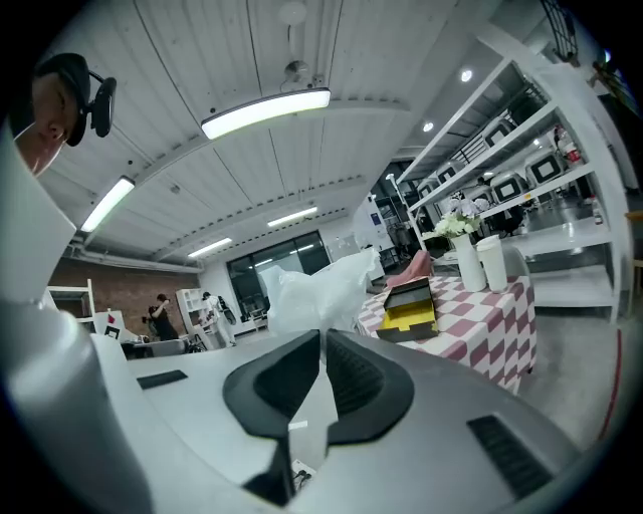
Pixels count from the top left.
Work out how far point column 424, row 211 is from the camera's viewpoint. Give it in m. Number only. 5.7
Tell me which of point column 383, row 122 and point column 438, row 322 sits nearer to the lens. point column 438, row 322
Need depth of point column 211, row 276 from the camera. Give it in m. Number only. 4.5
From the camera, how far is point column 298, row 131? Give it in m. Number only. 1.7
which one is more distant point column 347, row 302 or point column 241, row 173 point column 241, row 173
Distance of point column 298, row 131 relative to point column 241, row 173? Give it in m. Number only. 1.1
